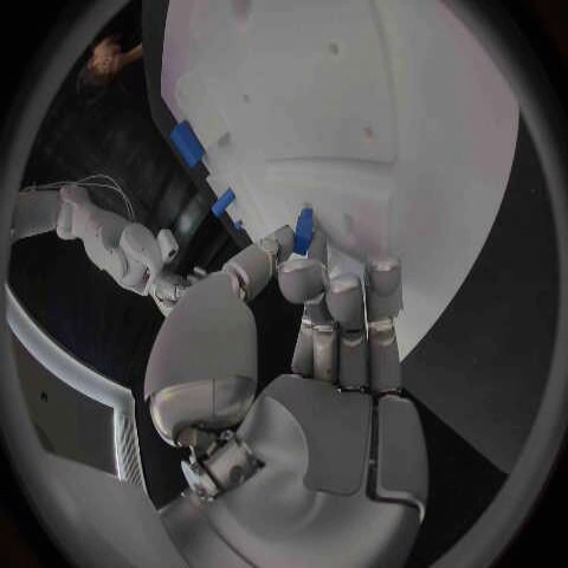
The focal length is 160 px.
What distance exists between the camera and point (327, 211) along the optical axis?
4.30 inches

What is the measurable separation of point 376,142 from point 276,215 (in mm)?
138

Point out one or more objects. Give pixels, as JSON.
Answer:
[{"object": "small blue peg", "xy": [304, 226]}]

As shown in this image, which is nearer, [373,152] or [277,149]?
[373,152]

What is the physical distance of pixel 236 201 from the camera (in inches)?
8.94

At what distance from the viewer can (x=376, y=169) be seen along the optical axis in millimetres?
63

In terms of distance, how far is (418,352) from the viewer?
14.7 cm

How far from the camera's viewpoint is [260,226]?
23.6cm

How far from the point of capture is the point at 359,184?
75 millimetres

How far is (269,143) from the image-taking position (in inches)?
3.95

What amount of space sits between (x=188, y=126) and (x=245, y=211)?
0.493 ft

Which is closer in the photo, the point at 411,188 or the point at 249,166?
the point at 411,188

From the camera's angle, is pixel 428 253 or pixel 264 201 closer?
pixel 428 253

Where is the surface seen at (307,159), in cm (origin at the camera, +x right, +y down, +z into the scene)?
(1.3, -6.6, 9.1)

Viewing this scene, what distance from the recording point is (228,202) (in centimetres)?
20.7

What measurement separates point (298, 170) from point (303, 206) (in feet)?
0.092

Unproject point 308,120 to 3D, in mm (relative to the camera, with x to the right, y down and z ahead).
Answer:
(11, -70, 67)

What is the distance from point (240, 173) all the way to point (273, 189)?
0.061m
